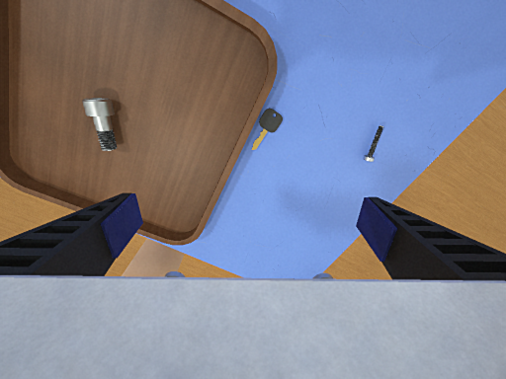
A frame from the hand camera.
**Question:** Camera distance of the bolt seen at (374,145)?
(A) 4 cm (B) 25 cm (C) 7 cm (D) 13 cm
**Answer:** B

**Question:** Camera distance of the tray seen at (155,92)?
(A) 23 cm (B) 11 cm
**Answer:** A

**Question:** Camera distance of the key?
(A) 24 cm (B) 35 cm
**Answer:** A

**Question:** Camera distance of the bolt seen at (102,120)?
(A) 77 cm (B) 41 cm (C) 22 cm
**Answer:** C

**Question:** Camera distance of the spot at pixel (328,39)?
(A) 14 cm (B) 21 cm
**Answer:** B

